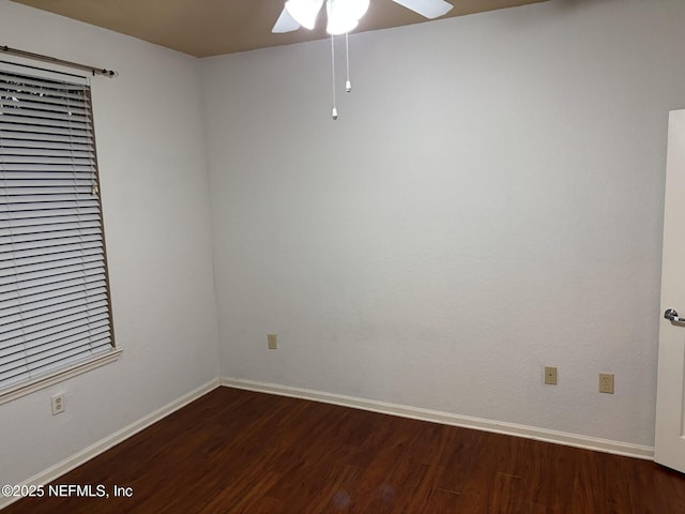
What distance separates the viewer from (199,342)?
380 cm

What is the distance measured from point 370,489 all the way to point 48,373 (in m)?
1.81

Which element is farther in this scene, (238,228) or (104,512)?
(238,228)

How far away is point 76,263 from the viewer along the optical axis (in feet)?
9.37

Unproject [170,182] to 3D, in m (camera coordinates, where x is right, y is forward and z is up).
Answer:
(-1.19, 3.49, 0.51)

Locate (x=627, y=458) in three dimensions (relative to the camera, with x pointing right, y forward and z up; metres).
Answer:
(1.57, 2.78, -1.11)

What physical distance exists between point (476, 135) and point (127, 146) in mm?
2141

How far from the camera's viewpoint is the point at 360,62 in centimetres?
321

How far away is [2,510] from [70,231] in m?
1.43

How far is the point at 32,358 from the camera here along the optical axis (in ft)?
8.68

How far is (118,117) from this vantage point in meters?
3.08

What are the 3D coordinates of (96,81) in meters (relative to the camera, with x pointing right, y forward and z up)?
(-1.43, 2.93, 1.02)

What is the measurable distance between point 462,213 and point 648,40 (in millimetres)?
1269

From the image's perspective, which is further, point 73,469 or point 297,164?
point 297,164

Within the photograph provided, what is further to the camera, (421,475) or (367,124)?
(367,124)

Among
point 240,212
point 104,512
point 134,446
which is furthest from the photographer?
point 240,212

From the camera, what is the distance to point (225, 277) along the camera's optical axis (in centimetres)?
388

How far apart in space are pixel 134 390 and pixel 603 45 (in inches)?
134

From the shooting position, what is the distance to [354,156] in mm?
3305

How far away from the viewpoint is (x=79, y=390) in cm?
290

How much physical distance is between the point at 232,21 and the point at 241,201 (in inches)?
50.0

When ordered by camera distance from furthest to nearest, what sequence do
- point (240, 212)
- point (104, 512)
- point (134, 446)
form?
point (240, 212)
point (134, 446)
point (104, 512)

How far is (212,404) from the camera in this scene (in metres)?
3.66
